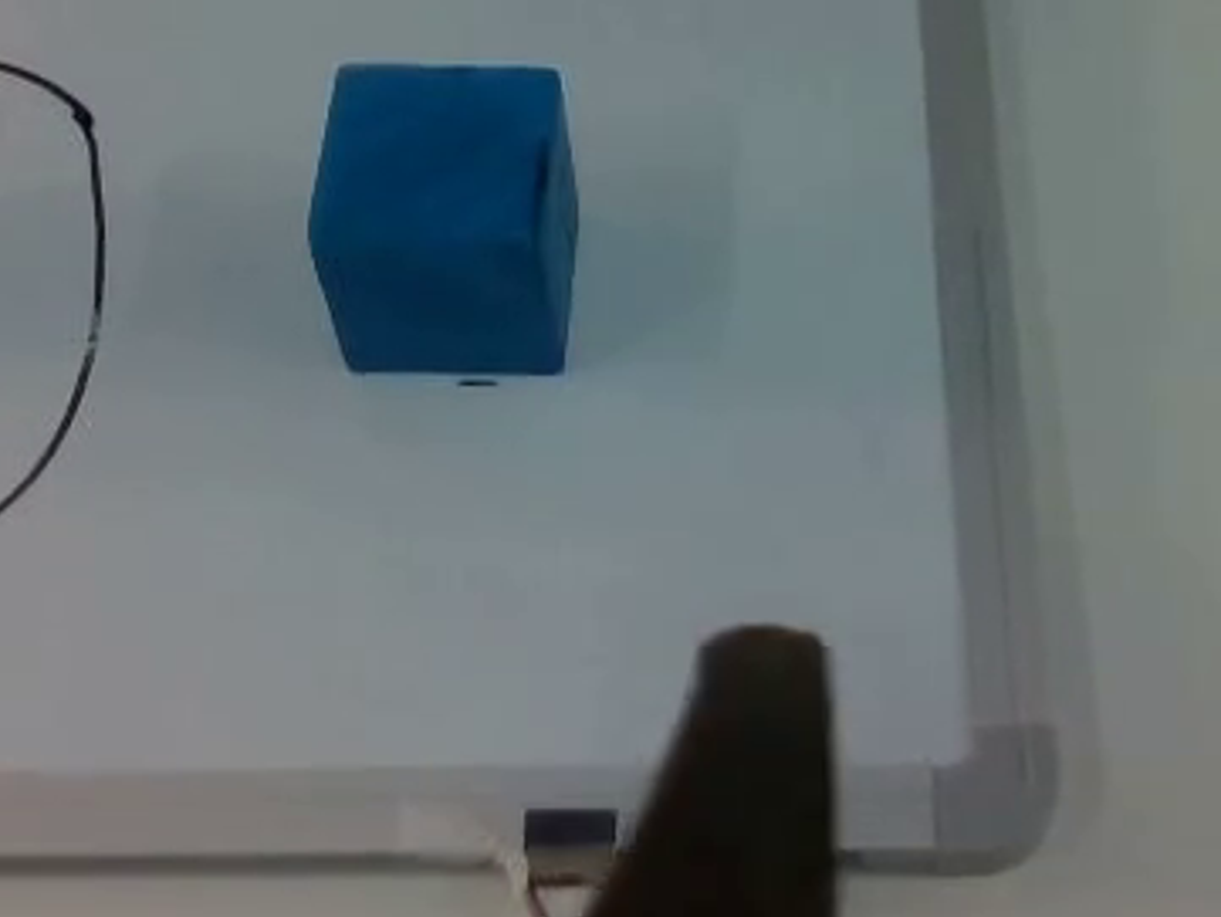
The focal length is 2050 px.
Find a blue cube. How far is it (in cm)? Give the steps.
Location: (448, 191)
Edge pixels: (439, 370), (447, 68)
Size in pixels = √((447 − 439)² + (370 − 68)²) = 302 px
Physical size ≈ 6.5 cm
Distance from the camera = focal length × physical size / size in pixels = 2050 × 6.5 / 302 = 44.1 cm
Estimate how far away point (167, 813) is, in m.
0.388
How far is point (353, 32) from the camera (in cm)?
52.0
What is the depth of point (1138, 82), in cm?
50.5
